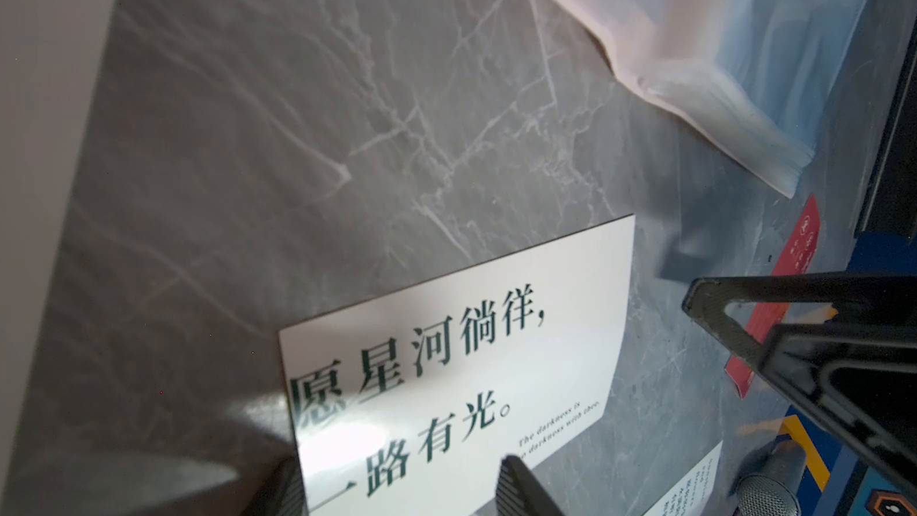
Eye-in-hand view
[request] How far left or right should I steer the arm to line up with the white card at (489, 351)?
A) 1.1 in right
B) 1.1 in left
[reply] A
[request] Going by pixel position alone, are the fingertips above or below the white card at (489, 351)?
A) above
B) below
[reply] B
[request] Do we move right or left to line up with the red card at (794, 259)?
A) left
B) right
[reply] B
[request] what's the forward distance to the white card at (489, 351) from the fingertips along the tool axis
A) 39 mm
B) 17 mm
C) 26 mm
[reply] A
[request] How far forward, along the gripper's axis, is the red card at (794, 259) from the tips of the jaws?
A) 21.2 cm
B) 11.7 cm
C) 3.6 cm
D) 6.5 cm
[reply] A
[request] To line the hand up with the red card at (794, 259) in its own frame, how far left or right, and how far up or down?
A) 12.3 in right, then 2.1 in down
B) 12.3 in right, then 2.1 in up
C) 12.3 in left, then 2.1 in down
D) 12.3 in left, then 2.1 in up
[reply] A
